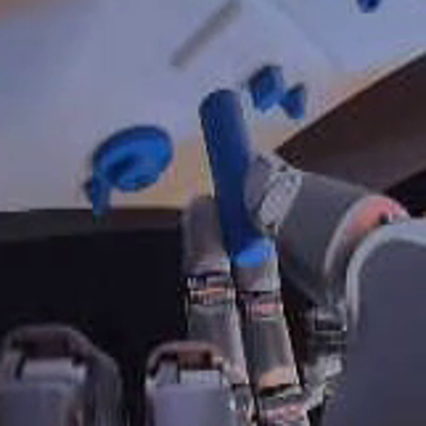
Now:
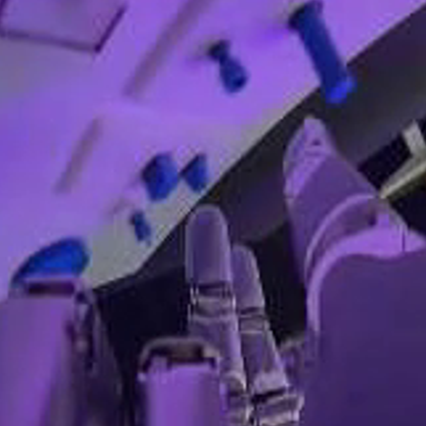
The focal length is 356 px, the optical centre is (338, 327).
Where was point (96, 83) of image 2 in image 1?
out of view
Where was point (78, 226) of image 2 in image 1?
[176, 113]
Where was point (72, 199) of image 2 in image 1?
[183, 79]
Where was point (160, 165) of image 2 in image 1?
[271, 75]
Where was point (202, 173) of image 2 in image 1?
[301, 105]
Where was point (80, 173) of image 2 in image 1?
[201, 51]
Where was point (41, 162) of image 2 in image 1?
[174, 18]
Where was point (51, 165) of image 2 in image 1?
[181, 27]
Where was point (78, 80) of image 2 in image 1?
out of view
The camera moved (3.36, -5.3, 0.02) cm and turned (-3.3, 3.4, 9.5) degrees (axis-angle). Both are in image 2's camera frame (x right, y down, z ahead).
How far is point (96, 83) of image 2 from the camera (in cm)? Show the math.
In image 1: out of view, so can't triangulate
Estimated depth: about 11.9 cm
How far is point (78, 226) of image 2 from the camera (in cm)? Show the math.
In image 1: (176, 113)
Lens distortion: too large to triangulate
Estimated depth: about 20.5 cm
